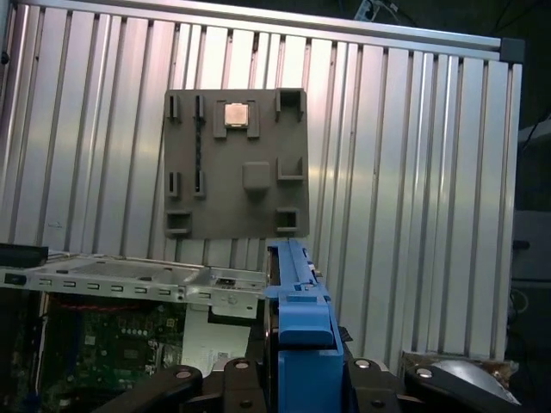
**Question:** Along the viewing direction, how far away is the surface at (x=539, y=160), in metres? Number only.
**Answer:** 1.389

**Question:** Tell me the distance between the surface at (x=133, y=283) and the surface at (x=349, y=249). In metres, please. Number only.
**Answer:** 0.305

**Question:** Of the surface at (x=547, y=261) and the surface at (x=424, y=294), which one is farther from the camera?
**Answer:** surface at (x=547, y=261)

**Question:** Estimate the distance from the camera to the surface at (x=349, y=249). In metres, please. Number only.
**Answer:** 0.502

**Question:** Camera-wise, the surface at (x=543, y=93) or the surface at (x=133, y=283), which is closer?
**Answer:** surface at (x=133, y=283)

